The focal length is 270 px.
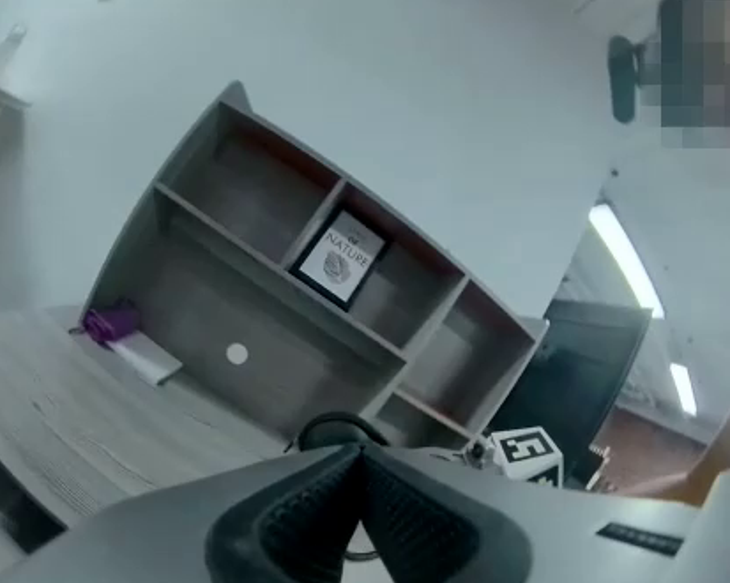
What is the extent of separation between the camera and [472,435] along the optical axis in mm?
553

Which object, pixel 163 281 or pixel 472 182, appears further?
pixel 472 182

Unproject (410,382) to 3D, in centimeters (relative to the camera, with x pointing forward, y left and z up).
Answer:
(64.9, -11.8, -23.1)

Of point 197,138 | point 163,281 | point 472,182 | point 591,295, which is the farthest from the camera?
point 591,295

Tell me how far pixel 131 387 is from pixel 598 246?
3.097 metres

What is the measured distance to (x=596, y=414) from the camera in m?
0.677

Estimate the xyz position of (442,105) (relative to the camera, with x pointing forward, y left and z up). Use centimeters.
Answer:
(65.0, -21.2, 51.2)

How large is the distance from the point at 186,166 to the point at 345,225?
1.190ft

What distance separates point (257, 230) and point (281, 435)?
493 millimetres

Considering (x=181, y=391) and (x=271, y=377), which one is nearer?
(x=181, y=391)

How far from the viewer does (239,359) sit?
572mm

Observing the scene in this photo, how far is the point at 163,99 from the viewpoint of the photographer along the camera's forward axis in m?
0.528

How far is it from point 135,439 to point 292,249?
0.410 m

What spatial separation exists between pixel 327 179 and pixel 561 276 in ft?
2.413

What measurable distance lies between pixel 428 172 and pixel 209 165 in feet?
1.710

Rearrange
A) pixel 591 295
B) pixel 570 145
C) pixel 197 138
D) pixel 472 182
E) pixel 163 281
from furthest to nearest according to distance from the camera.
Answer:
pixel 591 295 > pixel 570 145 > pixel 472 182 > pixel 163 281 > pixel 197 138

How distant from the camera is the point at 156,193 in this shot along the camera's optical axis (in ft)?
1.403

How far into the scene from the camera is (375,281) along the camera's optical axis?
24.56 inches

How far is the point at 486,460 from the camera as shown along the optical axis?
253mm

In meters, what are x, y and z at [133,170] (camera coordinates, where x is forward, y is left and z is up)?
(0.522, 0.579, 0.322)

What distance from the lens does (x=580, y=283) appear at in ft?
8.462

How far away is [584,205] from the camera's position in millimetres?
750

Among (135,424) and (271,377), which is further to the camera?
(271,377)
